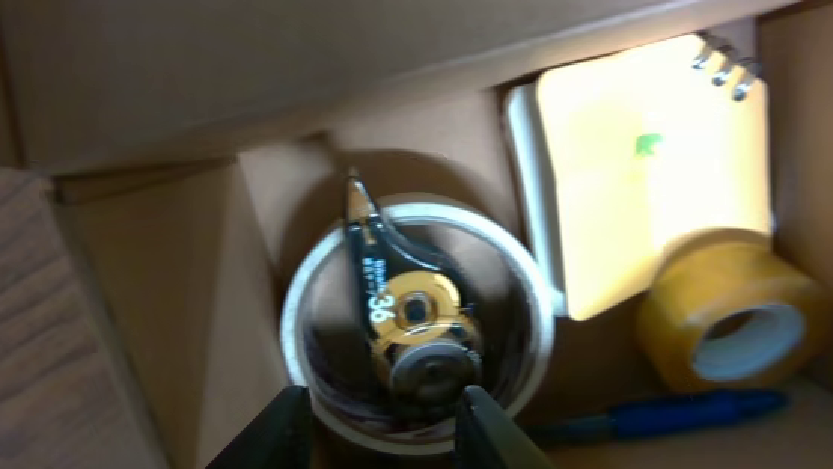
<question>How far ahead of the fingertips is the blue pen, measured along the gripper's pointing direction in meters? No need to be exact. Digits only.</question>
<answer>0.05</answer>
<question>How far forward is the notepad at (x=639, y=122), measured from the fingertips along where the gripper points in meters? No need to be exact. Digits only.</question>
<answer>0.08</answer>
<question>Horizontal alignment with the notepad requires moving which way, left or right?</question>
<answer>right</answer>
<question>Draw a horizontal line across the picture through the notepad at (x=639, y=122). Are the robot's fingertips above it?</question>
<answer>no</answer>
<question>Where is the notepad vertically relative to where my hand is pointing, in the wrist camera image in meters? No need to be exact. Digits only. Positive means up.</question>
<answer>0.04</answer>
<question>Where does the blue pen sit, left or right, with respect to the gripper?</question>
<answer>right</answer>
